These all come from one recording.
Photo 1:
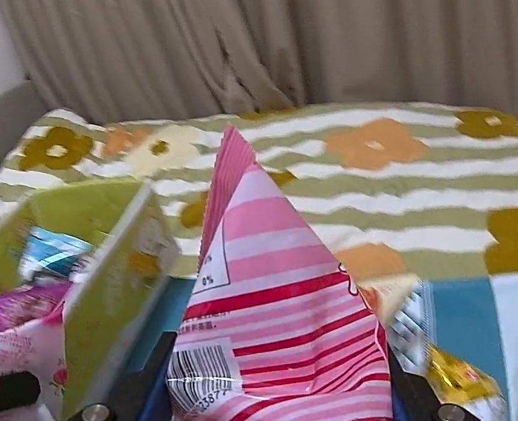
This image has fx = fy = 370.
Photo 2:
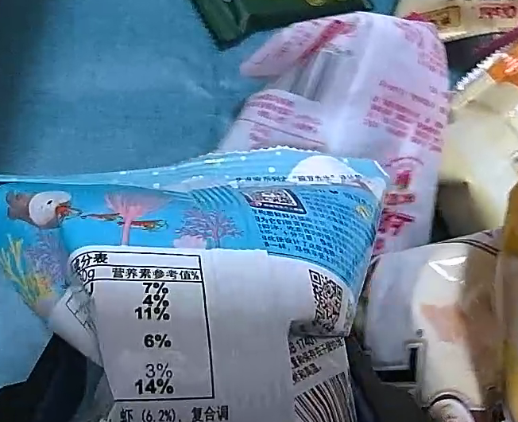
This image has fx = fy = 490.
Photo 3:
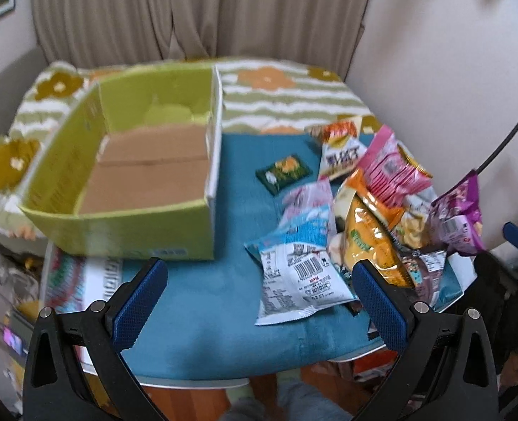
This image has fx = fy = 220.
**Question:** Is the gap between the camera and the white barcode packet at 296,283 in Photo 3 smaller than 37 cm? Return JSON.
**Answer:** {"value": true}

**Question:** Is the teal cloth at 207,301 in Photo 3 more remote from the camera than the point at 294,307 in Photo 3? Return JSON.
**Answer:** {"value": true}

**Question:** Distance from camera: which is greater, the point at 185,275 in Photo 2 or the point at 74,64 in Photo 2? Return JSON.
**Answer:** {"value": "point at 74,64 in Photo 2"}

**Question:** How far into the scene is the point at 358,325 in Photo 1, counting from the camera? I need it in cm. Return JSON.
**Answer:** {"value_cm": 9.0}

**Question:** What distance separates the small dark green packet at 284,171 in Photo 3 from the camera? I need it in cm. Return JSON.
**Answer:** {"value_cm": 35.7}

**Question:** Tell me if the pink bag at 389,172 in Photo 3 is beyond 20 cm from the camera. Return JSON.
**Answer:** {"value": true}

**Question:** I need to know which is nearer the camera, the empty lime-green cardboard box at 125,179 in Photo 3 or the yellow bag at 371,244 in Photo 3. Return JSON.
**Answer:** {"value": "yellow bag"}

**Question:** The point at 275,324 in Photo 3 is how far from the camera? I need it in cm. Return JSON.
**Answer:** {"value_cm": 23.5}

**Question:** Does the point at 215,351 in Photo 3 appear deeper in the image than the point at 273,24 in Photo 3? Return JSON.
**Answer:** {"value": false}

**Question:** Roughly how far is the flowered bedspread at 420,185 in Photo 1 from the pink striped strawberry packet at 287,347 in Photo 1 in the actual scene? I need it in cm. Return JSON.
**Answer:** {"value_cm": 81.8}

